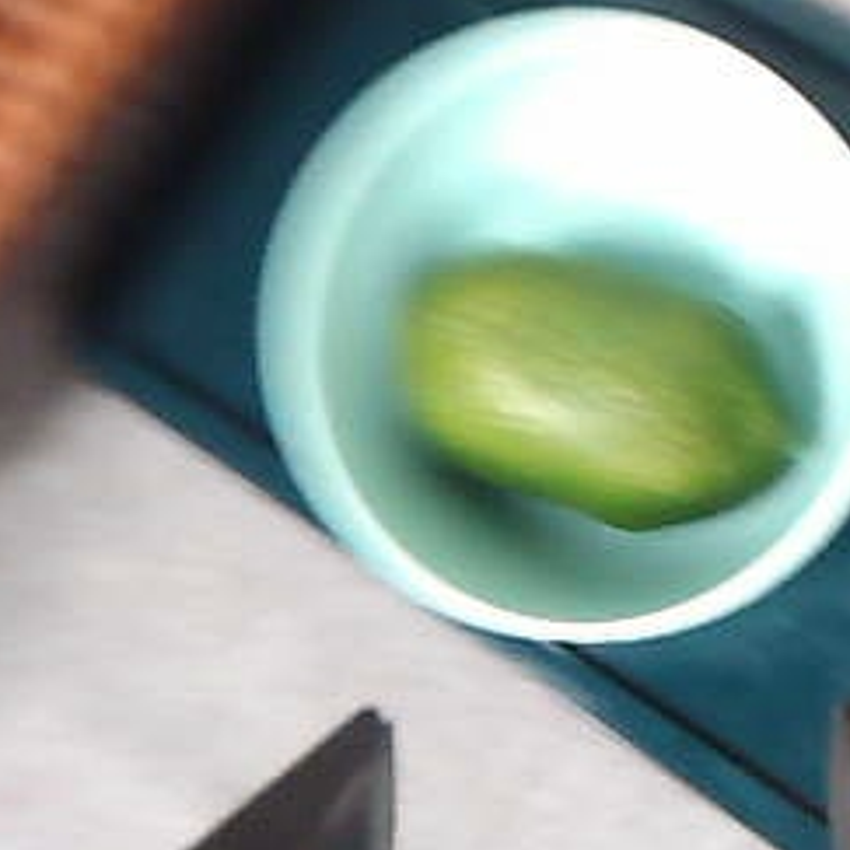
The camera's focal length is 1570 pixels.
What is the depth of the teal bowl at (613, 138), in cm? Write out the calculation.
Actual span ≈ 12.4 cm
Edges: (584, 8), (584, 641)
Span in the image = 641 - 8 = 633 px
Depth = focal length · actual span / span in the image = 1570 · 12.4 / 633 = 30.8 cm
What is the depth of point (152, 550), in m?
0.368
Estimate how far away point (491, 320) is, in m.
0.305
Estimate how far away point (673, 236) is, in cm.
33.7
